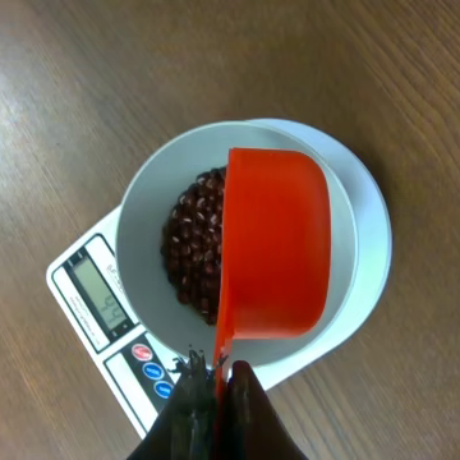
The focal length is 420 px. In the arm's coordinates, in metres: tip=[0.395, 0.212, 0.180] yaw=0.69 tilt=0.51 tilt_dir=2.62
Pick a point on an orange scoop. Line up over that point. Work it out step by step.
Orange scoop: at (275, 268)
Where the gripper would land: (280, 293)
Gap right in the picture ≈ 0.012 m
Gap up in the picture ≈ 0.025 m
Picture right, in the arm's axes = (cos(yaw), sin(yaw)) = (cos(0.69), sin(0.69)) = (0.771, 0.637)
Picture up, in the arm's axes = (-sin(yaw), cos(yaw)) = (-0.637, 0.771)
Move = gap right × picture right + gap up × picture up = 0.012 × (0.771, 0.637) + 0.025 × (-0.637, 0.771) = (-0.007, 0.027) m
Target = tip + move = (0.395, 0.212) + (-0.007, 0.027) = (0.388, 0.239) m
Length of the move = √((-0.007)² + 0.027²) = 0.028 m
Lined up to begin with (within 0.02 m)? 0.028 ≥ 0.02, so no
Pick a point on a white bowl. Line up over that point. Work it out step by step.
White bowl: at (193, 153)
Where the gripper would land: (280, 293)
Gap right in the picture ≈ -0.042 m
Gap up in the picture ≈ 0.081 m
Picture right, in the arm's axes = (cos(yaw), sin(yaw)) = (cos(0.69), sin(0.69)) = (0.771, 0.637)
Picture up, in the arm's axes = (-sin(yaw), cos(yaw)) = (-0.637, 0.771)
Move = gap right × picture right + gap up × picture up = -0.042 × (0.771, 0.637) + 0.081 × (-0.637, 0.771) = (-0.084, 0.036) m
Target = tip + move = (0.395, 0.212) + (-0.084, 0.036) = (0.311, 0.248) m
Length of the move = √((-0.084)² + 0.036²) = 0.091 m
Lined up to begin with (within 0.02 m)? 0.091 ≥ 0.02, so no
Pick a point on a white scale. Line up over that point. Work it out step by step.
White scale: at (130, 357)
Where the gripper would land: (280, 293)
Gap right in the picture ≈ -0.102 m
Gap up in the picture ≈ -0.045 m
Picture right, in the arm's axes = (cos(yaw), sin(yaw)) = (cos(0.69), sin(0.69)) = (0.771, 0.637)
Picture up, in the arm's axes = (-sin(yaw), cos(yaw)) = (-0.637, 0.771)
Move = gap right × picture right + gap up × picture up = -0.102 × (0.771, 0.637) + (-0.045) × (-0.637, 0.771) = (-0.050, -0.100) m
Target = tip + move = (0.395, 0.212) + (-0.050, -0.100) = (0.345, 0.112) m
Length of the move = √((-0.050)² + (-0.100)²) = 0.112 m
Lined up to begin with (within 0.02 m)? 0.112 ≥ 0.02, so no
